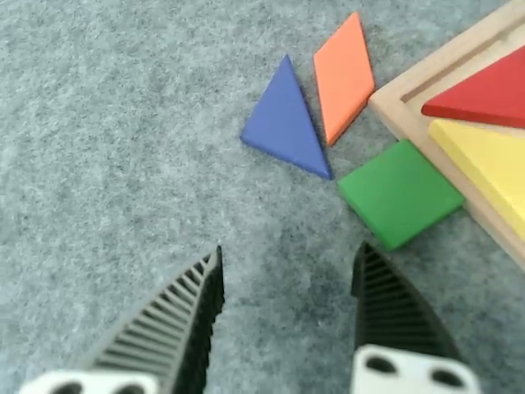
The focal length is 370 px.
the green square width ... 1.4 inches
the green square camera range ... 5.9 inches
